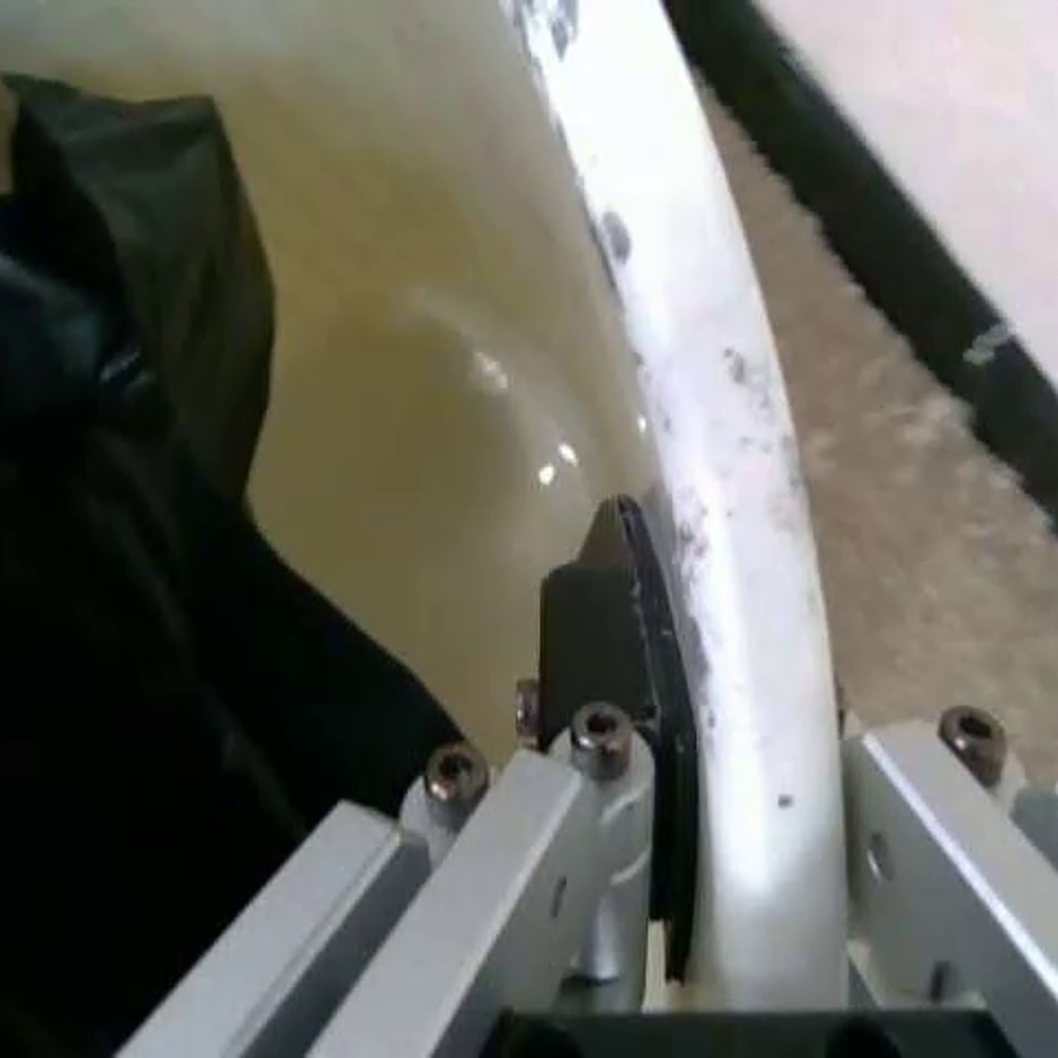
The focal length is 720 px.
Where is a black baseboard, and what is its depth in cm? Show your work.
Pixel: (898, 258)
Edge pixels: (965, 402), (1026, 354)
Size in the image = sqrt((1026 - 965)^2 + (402 - 354)^2) = 78 px
Real size: about 3.4 cm
Distance from the camera = focal length * real size / size in the image = 720 * 3.4 / 78 = 31.4 cm
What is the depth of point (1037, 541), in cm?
34.6
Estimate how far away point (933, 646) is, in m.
0.35
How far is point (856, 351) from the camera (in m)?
0.35
